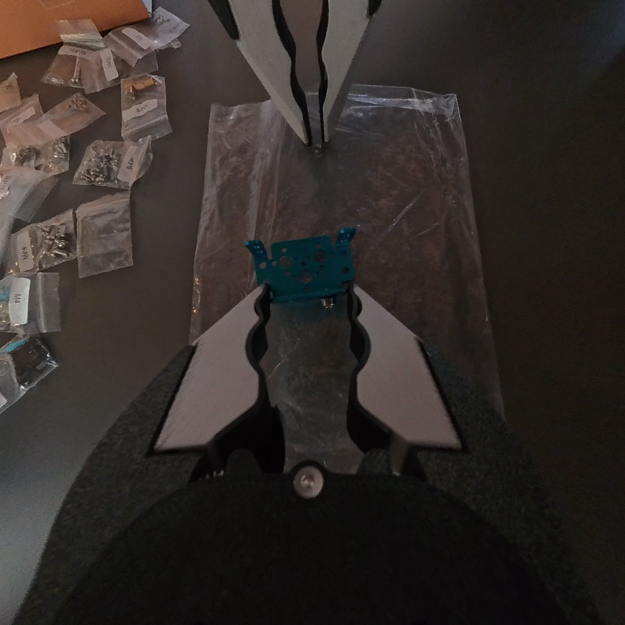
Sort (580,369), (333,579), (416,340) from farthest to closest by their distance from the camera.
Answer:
(580,369) → (416,340) → (333,579)

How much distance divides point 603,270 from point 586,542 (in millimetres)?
135

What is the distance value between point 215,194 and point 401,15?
0.19 m

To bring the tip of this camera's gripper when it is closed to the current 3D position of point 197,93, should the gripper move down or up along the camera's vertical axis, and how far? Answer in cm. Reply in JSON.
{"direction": "up", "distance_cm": 15.5}

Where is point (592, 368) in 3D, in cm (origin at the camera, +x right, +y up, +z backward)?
(14.4, -2.9, -13.5)

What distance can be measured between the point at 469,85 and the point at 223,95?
6.90 inches

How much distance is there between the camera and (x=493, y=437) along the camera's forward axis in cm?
6.4

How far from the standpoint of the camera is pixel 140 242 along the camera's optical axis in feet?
0.60

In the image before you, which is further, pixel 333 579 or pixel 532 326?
pixel 532 326

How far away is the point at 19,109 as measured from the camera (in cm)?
21.9

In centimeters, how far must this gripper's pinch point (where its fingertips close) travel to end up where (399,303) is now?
5.2

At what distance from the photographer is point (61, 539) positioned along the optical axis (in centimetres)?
4.7

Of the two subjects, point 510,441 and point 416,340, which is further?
point 416,340

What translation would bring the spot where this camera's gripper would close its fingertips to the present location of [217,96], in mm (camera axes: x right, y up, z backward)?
(-72, 150, -47)

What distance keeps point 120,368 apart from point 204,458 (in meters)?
0.14

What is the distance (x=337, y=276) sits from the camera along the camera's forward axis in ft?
0.51

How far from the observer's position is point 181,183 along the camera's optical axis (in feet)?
0.62

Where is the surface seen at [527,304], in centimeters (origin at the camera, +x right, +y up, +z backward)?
(11.9, 0.5, -14.5)

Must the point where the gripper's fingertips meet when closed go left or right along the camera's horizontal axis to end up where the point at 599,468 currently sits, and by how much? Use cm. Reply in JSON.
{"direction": "right", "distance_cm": 13.8}

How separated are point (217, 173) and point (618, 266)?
0.25 m

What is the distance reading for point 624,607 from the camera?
4.53 inches

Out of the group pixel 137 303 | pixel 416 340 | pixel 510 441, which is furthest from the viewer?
pixel 137 303

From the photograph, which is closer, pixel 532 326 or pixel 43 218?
pixel 532 326

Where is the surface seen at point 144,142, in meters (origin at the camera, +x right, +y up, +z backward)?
(-0.124, 0.126, -0.194)

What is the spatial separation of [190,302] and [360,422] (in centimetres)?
13.8

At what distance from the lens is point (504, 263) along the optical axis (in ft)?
0.49

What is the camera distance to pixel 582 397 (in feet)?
0.44
